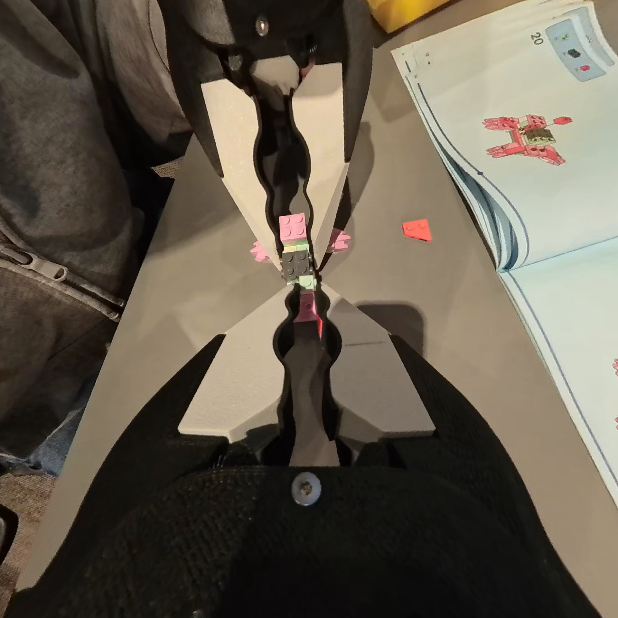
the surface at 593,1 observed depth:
19.3 cm
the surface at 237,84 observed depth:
13.1 cm
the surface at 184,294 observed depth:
19.0 cm
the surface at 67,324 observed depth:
18.3 cm
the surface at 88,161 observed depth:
18.1 cm
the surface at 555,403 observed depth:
14.9 cm
